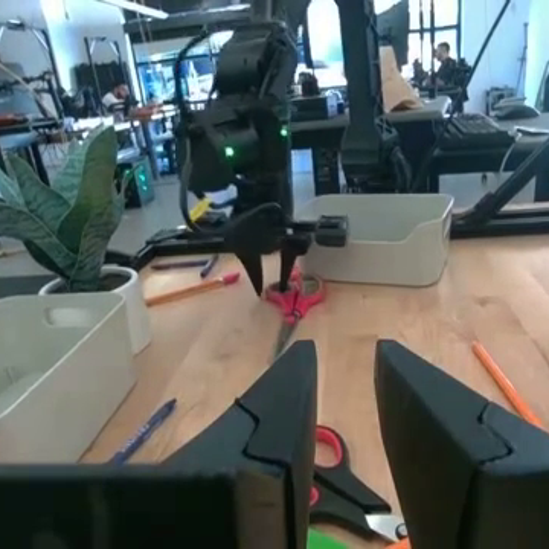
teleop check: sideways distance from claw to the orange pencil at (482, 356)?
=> Right by 145 mm
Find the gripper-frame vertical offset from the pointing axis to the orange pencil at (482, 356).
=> Down by 152 mm
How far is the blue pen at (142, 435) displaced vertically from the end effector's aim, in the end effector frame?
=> Down by 183 mm
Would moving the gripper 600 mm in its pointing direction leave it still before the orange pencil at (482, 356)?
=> No
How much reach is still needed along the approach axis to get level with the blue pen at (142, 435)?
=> Around 212 mm
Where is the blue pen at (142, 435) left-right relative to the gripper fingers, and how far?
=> Left by 131 mm
